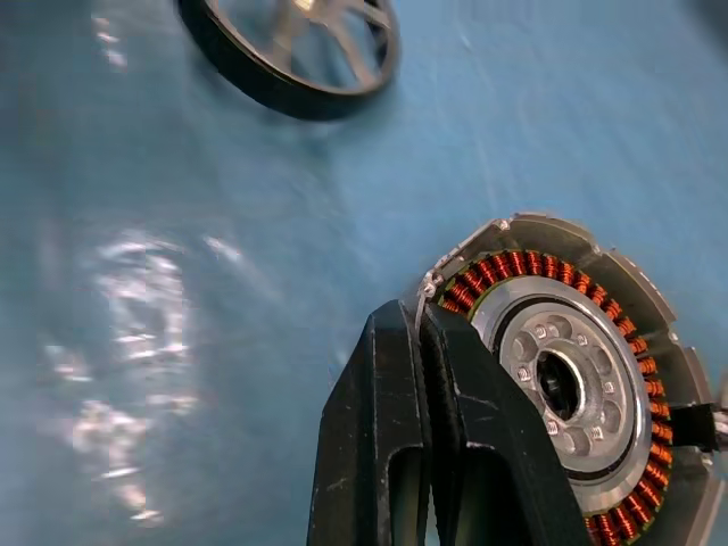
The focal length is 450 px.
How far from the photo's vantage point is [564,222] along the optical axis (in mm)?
137

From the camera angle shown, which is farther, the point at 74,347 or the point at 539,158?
the point at 539,158

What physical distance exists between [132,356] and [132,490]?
0.111 ft

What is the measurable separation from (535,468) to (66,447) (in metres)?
0.108

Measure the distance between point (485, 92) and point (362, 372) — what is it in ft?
0.640

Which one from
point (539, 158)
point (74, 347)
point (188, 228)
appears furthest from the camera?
point (539, 158)

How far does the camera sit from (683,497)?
11.4 centimetres

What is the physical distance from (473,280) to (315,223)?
0.200 ft

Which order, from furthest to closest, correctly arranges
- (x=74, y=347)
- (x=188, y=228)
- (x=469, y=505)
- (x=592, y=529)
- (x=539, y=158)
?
(x=539, y=158) > (x=188, y=228) > (x=74, y=347) > (x=592, y=529) > (x=469, y=505)

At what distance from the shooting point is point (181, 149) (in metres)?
0.152

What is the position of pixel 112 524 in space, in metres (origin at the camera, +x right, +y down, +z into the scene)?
(-0.058, 0.059, 0.105)

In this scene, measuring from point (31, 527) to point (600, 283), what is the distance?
165 millimetres

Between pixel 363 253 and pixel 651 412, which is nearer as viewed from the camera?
pixel 651 412

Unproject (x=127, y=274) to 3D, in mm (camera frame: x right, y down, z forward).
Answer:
(-67, 0, 130)

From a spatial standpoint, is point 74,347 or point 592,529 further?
point 74,347

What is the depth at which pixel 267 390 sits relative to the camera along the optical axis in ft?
0.420

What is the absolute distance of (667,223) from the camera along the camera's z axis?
228 millimetres

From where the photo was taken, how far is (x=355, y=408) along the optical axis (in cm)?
6.6

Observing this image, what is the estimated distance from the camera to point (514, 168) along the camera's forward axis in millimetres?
204

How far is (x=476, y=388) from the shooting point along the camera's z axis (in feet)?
0.222

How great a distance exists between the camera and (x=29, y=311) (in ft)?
0.385

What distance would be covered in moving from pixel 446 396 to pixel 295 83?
132mm

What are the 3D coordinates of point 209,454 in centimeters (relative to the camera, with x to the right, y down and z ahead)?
(-3.9, 4.7, 11.7)
